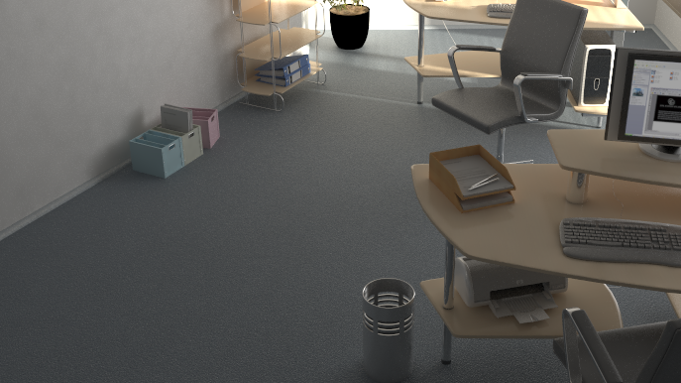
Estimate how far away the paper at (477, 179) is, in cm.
344.7
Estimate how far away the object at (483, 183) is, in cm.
335.7
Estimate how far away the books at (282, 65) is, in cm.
625.7
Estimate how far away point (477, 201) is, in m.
3.435
